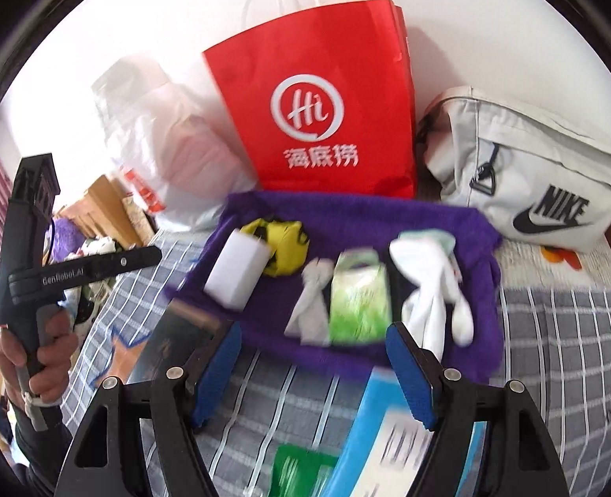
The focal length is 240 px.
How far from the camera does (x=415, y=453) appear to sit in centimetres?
9.4

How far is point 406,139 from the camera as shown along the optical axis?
9.05 inches

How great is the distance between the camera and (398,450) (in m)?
0.099

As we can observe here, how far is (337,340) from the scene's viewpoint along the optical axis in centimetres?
19.9

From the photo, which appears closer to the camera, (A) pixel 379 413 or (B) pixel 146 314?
(A) pixel 379 413

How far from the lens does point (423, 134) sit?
280 mm

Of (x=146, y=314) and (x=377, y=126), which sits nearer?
(x=377, y=126)

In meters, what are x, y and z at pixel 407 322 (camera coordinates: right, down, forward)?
(0.089, 0.064, 0.191)

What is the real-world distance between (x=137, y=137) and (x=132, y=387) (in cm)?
31.9

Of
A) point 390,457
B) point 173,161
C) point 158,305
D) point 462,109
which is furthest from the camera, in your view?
point 158,305

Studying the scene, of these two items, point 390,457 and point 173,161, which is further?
point 173,161

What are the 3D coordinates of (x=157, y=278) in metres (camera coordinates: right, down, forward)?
(-0.252, 0.048, 0.355)

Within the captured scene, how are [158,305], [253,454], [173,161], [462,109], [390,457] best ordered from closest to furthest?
[390,457], [253,454], [462,109], [173,161], [158,305]

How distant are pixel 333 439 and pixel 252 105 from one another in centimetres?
36.2

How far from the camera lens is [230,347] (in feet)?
0.312

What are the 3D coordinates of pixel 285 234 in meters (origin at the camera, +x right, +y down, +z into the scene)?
(-0.023, -0.017, 0.279)

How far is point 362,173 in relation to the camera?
0.926ft

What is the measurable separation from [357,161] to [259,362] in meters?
0.249

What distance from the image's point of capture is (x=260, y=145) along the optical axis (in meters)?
0.306

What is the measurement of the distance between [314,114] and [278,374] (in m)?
0.276

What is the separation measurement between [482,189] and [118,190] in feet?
3.400

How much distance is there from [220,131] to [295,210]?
0.250m

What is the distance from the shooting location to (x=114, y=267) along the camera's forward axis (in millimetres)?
140
